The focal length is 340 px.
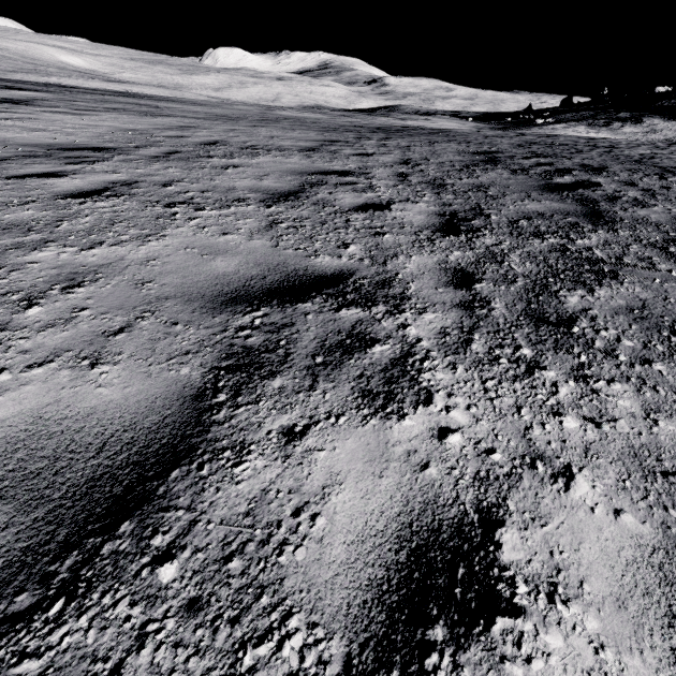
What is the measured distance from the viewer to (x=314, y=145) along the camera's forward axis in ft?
27.1

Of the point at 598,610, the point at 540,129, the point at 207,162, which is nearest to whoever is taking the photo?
the point at 598,610

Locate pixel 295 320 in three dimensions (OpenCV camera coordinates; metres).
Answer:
(-0.27, -0.11, 2.20)

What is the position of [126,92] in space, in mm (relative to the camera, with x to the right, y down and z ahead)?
(-9707, -11224, 15681)

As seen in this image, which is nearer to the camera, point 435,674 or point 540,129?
point 435,674

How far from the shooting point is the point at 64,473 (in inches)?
50.3

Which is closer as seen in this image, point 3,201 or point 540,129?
point 3,201

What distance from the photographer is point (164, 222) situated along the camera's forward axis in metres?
3.35

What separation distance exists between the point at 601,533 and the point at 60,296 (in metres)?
3.07

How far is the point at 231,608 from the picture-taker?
3.33ft

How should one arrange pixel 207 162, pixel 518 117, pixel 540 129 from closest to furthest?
1. pixel 207 162
2. pixel 540 129
3. pixel 518 117

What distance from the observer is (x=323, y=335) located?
82.7 inches

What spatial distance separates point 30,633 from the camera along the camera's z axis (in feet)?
3.05

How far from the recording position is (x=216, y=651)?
94 centimetres

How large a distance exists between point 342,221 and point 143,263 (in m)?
2.10

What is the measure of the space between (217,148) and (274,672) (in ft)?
25.7

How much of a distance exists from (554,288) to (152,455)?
310 centimetres

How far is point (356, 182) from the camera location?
543 centimetres

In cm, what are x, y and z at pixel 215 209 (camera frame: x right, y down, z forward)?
(-136, -142, 379)

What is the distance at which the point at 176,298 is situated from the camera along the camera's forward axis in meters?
2.28

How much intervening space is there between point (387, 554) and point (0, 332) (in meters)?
2.26

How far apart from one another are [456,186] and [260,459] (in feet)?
19.0

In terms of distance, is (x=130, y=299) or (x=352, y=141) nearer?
(x=130, y=299)
